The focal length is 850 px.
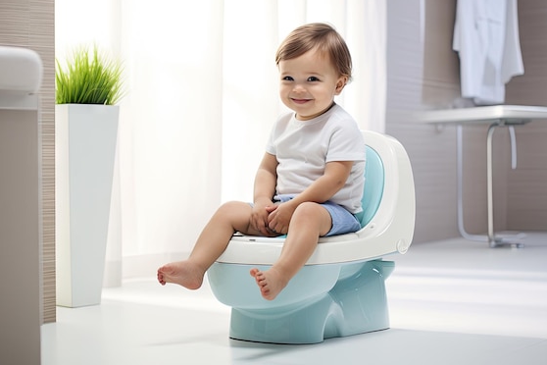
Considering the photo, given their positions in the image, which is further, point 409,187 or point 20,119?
point 409,187

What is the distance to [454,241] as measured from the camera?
4.08 metres

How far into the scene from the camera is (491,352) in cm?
167

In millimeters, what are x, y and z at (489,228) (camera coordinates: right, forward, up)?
(956, 3757, -202)

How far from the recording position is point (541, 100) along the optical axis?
4596mm

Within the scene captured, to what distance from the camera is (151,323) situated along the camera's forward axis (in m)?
1.99

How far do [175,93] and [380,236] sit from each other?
118cm

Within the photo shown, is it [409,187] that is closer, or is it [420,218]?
[409,187]

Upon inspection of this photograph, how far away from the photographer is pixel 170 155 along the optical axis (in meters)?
2.75

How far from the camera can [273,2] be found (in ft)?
9.84

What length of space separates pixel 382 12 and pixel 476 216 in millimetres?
1390

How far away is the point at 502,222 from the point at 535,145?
0.46m

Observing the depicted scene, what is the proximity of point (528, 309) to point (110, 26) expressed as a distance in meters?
1.43

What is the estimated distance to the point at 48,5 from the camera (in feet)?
6.48

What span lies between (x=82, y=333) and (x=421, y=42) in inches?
103

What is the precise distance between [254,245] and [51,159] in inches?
25.2

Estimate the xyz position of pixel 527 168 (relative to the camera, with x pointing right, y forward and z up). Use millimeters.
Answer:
(1393, 4646, 78)

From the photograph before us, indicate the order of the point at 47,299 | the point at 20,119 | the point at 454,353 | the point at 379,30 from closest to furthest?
the point at 20,119 < the point at 454,353 < the point at 47,299 < the point at 379,30

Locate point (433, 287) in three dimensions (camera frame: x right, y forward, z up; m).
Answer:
(0.49, 2.61, -0.32)

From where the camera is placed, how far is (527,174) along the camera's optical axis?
4.65 metres

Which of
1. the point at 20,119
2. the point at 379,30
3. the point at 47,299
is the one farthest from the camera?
the point at 379,30

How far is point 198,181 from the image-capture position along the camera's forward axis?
282 centimetres

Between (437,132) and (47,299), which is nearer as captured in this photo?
(47,299)
